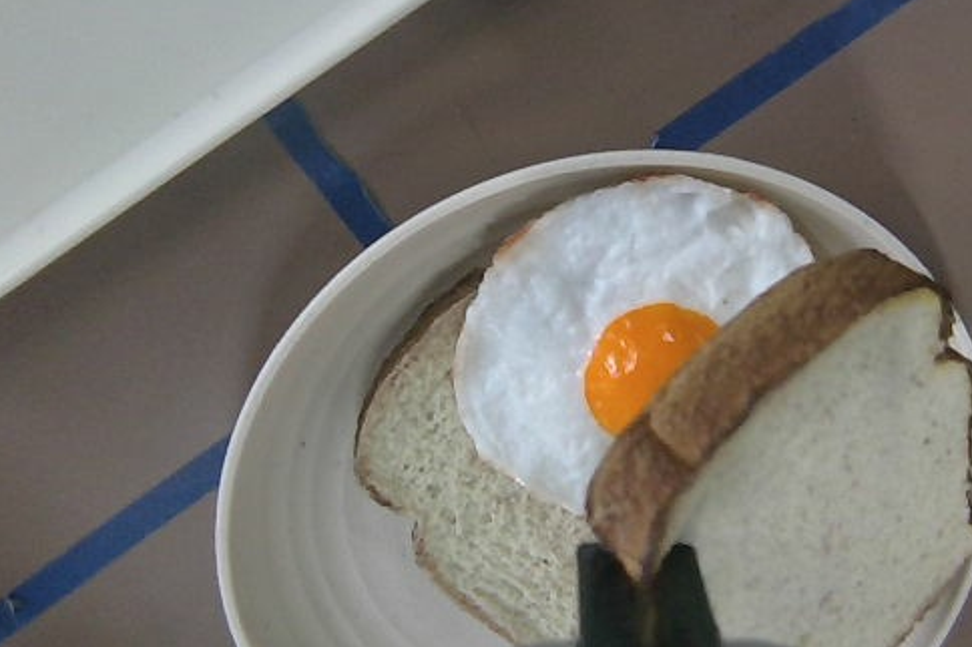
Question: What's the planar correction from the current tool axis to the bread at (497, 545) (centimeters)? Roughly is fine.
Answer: 3 cm to the left / 2 cm down

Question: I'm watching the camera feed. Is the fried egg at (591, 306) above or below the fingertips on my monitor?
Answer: Above

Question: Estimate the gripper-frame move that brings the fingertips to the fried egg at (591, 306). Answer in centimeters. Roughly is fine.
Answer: 1 cm to the left / 4 cm up / 6 cm forward

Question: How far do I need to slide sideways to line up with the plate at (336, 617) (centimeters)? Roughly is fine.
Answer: 7 cm to the left

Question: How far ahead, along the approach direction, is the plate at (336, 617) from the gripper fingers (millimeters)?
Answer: Approx. 82 mm

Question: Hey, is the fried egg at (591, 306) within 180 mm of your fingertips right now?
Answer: Yep

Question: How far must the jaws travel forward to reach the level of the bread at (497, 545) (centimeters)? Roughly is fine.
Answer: Approx. 8 cm

